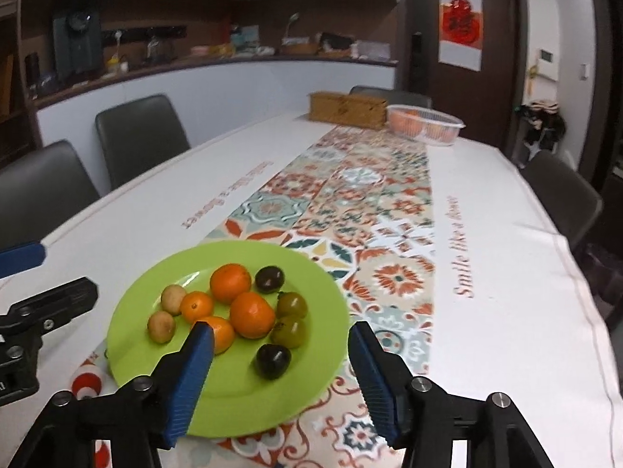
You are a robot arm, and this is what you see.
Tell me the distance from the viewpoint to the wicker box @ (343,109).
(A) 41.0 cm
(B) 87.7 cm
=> B
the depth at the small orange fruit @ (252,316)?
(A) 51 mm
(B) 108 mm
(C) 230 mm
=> C
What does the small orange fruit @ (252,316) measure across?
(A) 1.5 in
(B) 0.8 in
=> A
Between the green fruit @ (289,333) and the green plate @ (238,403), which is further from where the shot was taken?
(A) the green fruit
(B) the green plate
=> A
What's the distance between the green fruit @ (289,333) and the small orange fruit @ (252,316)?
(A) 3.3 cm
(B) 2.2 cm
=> A
